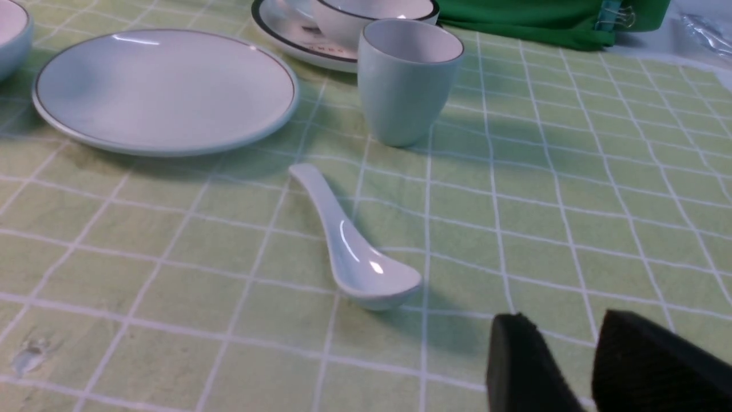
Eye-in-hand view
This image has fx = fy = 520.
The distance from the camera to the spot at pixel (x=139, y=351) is 24.2 centimetres.
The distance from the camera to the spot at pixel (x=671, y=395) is 8.8 centimetres.
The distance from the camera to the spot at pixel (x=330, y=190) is 33.7 centimetres.
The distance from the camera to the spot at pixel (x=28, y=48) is 37.5 centimetres.
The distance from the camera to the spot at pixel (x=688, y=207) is 40.4 centimetres.
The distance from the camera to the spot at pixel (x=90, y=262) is 27.5 centimetres.
